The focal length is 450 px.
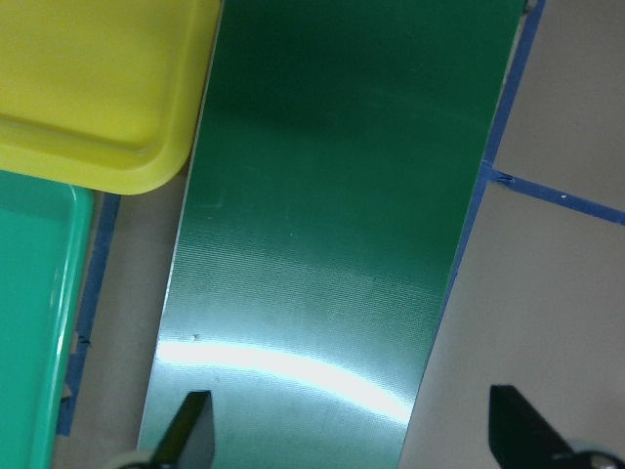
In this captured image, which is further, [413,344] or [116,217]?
[116,217]

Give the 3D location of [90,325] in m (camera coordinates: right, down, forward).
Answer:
(-0.140, 0.058, 0.277)

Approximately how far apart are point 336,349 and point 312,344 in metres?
0.01

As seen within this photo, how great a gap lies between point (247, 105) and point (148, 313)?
0.497 feet

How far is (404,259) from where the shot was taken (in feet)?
0.74

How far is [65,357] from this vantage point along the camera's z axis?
275 millimetres

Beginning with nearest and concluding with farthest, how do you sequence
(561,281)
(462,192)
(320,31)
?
(320,31) → (462,192) → (561,281)

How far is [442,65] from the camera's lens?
0.21 metres

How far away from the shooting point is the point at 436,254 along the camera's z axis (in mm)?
229

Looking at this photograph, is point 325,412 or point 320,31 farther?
point 325,412

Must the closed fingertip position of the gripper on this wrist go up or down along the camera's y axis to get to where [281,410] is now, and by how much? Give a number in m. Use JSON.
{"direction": "down", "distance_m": 0.032}

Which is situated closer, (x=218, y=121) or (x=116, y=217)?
(x=218, y=121)

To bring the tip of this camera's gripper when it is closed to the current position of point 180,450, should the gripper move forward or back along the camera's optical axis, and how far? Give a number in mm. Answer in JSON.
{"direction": "back", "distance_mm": 49}

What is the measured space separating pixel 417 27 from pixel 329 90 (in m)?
0.05

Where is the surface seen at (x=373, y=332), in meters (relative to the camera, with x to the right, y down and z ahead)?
(0.028, 0.052, 0.231)

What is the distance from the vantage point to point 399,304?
230mm

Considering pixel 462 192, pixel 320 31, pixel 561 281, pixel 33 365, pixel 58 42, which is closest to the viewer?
pixel 320 31

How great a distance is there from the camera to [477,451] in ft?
1.10

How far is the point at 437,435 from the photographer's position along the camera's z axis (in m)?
0.33

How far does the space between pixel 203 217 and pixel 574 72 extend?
0.844 ft

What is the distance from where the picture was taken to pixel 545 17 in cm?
28.7

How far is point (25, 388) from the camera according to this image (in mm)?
272

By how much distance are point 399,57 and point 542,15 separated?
142 mm

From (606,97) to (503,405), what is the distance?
0.853 feet

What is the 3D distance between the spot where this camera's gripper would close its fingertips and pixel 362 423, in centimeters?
9.0

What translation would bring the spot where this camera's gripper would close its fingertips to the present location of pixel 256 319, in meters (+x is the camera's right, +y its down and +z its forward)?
(-0.041, -0.017, 0.061)

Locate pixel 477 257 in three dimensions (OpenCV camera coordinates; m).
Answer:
(0.108, 0.018, 0.307)
